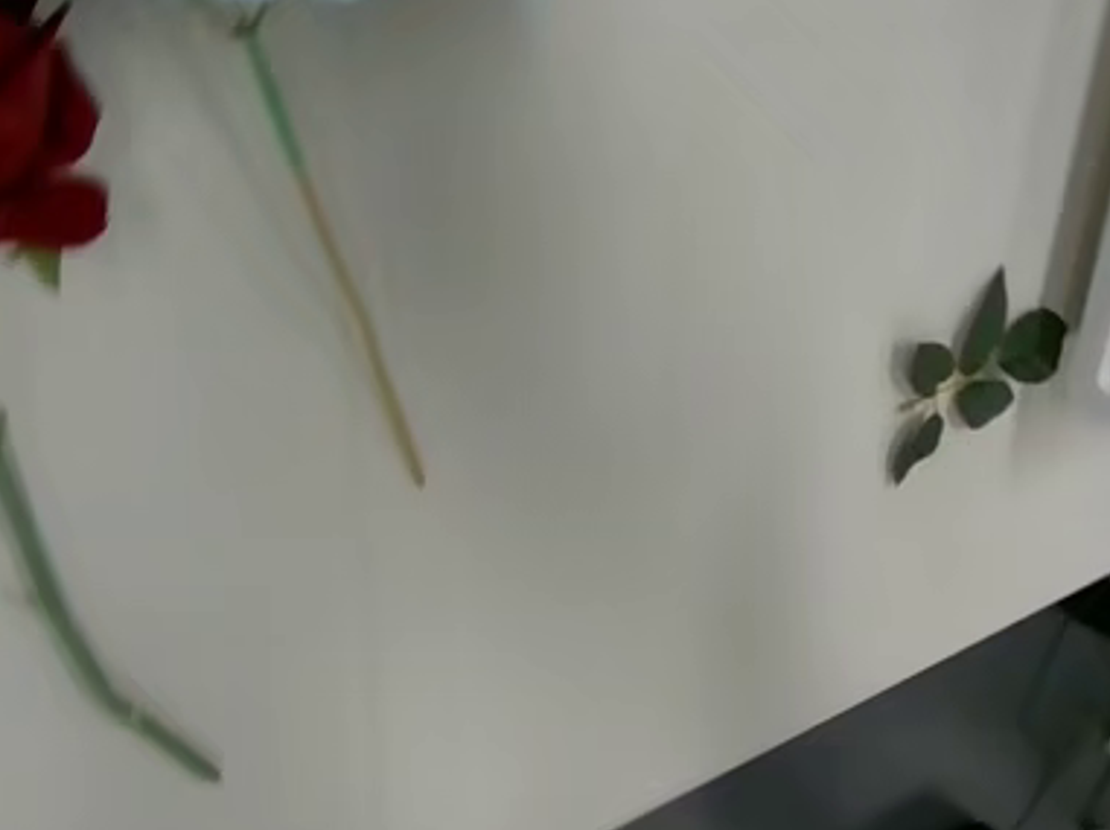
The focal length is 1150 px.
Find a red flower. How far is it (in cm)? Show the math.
Location: (16, 115)
Opposite edges: (26, 7), (26, 246)
Apparent size = 246 - 7 = 239 px
Real size ~ 5.3 cm
Distance from the camera = focal length * real size / apparent size = 1150 * 5.3 / 239 = 25.5 cm
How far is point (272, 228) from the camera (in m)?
0.36
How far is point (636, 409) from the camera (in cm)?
49.3
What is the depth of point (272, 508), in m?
0.40
